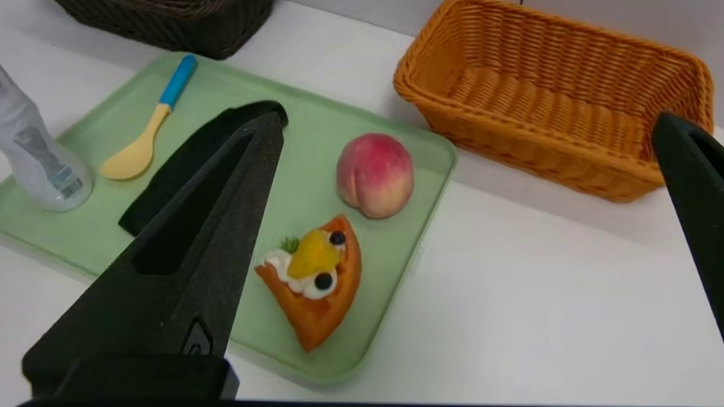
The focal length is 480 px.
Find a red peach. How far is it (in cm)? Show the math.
Position in the image: (375, 165)
Edges: (375, 133), (375, 217)
Span in the image = 217 - 133 = 84 px
True span ≈ 7.4 cm
Distance from the camera = focal length · true span / span in the image = 480 · 7.4 / 84 = 42.3 cm
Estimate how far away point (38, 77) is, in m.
0.548
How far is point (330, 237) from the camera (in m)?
0.383
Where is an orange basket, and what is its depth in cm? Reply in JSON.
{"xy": [540, 88], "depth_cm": 57.3}
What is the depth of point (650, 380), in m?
0.370
